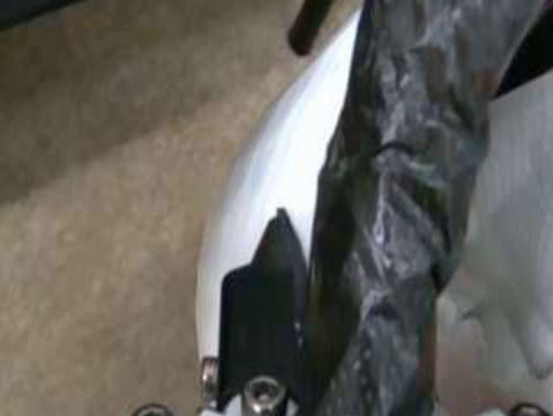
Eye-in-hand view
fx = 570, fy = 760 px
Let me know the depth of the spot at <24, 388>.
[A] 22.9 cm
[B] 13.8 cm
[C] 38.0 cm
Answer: C
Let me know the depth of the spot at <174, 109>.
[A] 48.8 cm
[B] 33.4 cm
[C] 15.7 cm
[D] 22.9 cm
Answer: A
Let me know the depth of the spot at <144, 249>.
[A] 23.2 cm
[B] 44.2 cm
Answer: B
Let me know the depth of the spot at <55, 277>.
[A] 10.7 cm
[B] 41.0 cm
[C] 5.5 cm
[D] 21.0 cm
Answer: B
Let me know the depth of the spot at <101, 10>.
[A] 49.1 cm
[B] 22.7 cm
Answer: A
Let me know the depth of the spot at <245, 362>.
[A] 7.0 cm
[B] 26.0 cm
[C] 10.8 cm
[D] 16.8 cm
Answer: C
